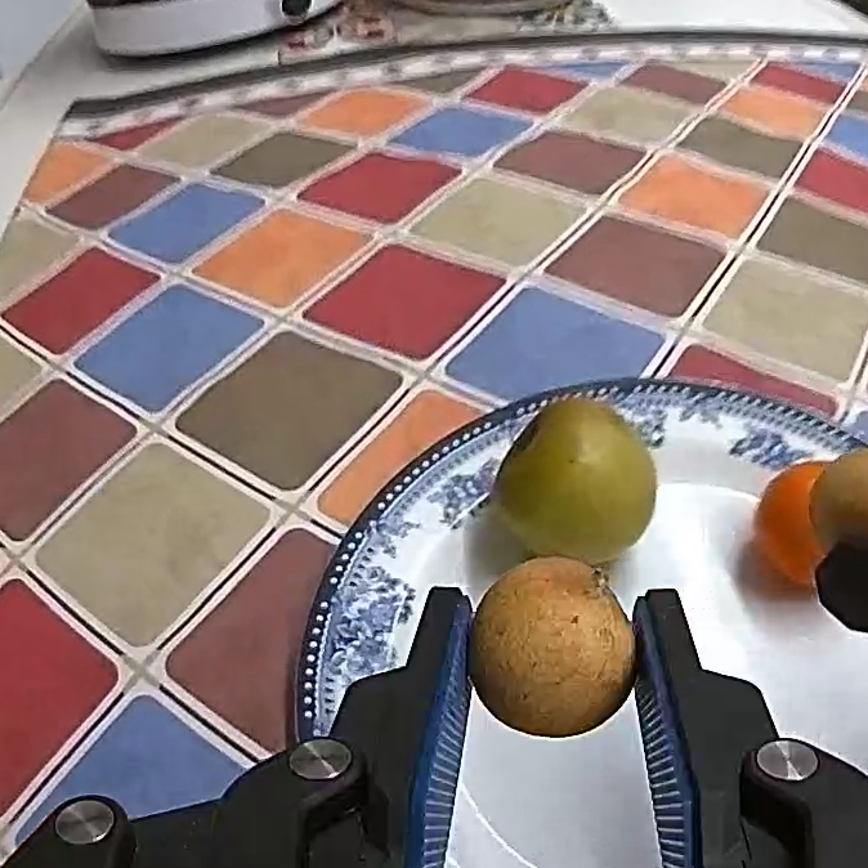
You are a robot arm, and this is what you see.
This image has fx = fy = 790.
<question>Someone named the side of the small orange at pixel (786, 533) that the yellow-green round fruit at pixel (577, 481) is on and got it right. Which side did they name, right or left?
(A) left (B) right</question>
<answer>(A)</answer>
<question>Of the small orange at pixel (786, 533) or the yellow-green round fruit at pixel (577, 481), which one would someone be wrong to call the one on the right in this photo?
(A) the small orange (B) the yellow-green round fruit</question>
<answer>(B)</answer>
<question>Suppose one were moved onto the camera's line of sight to the other, both keeping their distances. Which of the yellow-green round fruit at pixel (577, 481) or the round tan rough-skinned fruit at pixel (549, 649) would do the blocking?
(A) the yellow-green round fruit (B) the round tan rough-skinned fruit</question>
<answer>(B)</answer>
<question>Photographed from the same distance, which would take up more pixels in the image, the yellow-green round fruit at pixel (577, 481) or the round tan rough-skinned fruit at pixel (549, 649)?
(A) the round tan rough-skinned fruit (B) the yellow-green round fruit</question>
<answer>(B)</answer>
<question>If the yellow-green round fruit at pixel (577, 481) were used as a stand-in for the size of the round tan rough-skinned fruit at pixel (549, 649), would that underestimate or overestimate the size of the round tan rough-skinned fruit at pixel (549, 649)?
(A) underestimate (B) overestimate</question>
<answer>(B)</answer>
